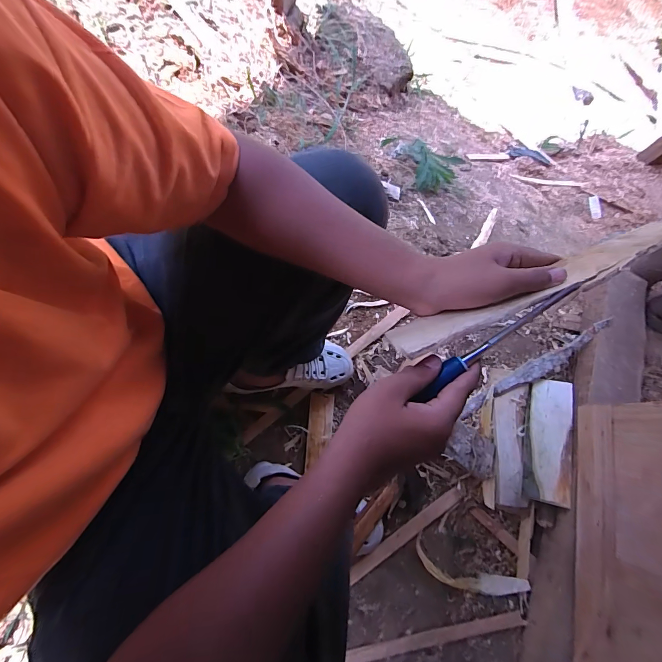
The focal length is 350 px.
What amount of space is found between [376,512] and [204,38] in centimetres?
116.2

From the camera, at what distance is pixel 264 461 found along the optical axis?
2.323ft

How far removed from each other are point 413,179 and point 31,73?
98.4cm

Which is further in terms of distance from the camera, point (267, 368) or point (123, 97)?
point (267, 368)

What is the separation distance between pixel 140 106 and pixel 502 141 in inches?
61.41

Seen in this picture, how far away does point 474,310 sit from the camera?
331 millimetres

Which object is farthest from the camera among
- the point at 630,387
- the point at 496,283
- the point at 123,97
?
the point at 630,387

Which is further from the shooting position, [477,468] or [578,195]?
[578,195]

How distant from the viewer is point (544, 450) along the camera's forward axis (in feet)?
2.463

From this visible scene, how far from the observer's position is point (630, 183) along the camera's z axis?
1237mm

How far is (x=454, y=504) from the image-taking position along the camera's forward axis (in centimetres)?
74.4

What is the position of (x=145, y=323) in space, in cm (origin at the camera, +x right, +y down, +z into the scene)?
(-18.3, -0.7, 34.4)

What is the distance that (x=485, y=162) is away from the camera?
125.1 centimetres

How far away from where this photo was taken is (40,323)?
0.205 m

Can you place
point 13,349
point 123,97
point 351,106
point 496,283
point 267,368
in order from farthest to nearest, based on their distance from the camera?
1. point 351,106
2. point 267,368
3. point 496,283
4. point 123,97
5. point 13,349

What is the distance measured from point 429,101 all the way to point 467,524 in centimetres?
137.2

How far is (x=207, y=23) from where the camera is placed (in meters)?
0.895

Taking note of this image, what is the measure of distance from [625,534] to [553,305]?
0.570 meters

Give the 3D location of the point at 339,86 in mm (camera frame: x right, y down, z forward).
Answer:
(25, -744, 1058)

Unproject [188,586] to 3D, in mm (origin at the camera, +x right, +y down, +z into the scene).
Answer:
(-100, 179, 244)

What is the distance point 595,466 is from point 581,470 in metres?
0.035

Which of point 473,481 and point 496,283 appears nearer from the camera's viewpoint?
point 496,283

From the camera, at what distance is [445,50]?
159.0 centimetres
